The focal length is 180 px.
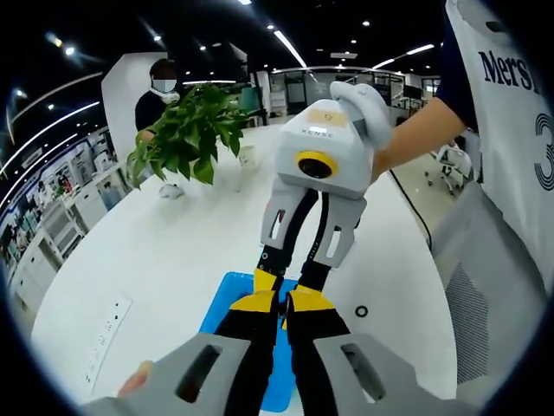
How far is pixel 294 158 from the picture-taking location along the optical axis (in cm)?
11.8

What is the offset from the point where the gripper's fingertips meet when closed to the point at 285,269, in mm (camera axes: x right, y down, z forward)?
(1, -6, 36)

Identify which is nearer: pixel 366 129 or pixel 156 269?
pixel 366 129

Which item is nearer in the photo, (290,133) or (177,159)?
(290,133)

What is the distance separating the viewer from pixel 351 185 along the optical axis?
0.412ft

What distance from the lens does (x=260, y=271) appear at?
0.15 m

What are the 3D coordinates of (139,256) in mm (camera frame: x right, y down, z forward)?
(-359, 121, 353)

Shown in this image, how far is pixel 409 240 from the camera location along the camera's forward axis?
303 mm

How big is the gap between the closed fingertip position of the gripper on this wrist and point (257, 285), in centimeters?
4.0

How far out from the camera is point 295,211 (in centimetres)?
16.0

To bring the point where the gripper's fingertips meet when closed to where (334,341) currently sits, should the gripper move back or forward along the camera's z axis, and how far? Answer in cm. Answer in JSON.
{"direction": "back", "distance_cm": 6.3}

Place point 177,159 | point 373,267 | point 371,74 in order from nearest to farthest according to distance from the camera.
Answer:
point 373,267 → point 177,159 → point 371,74

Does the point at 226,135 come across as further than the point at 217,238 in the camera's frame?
Yes

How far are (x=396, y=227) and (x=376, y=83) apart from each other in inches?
252.32

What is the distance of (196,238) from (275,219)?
0.30 m

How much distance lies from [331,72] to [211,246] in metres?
6.63

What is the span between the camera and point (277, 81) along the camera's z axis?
5243 mm

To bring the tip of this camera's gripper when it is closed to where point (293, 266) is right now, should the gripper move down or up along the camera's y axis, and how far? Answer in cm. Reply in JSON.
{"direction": "down", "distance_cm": 4.2}

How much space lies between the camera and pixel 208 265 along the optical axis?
323 millimetres

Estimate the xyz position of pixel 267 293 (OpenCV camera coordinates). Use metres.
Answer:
(-0.009, 0.055, 0.110)

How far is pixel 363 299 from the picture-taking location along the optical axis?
0.755 feet

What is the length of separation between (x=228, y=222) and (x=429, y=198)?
2.23 metres

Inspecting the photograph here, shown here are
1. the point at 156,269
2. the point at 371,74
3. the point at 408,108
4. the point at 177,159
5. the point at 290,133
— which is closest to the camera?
the point at 290,133

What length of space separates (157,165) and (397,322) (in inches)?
25.38

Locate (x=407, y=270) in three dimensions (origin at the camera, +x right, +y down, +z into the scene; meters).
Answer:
(0.222, 0.109, 0.250)

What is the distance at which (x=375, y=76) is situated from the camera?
13.987 feet

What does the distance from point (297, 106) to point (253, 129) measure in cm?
512.5
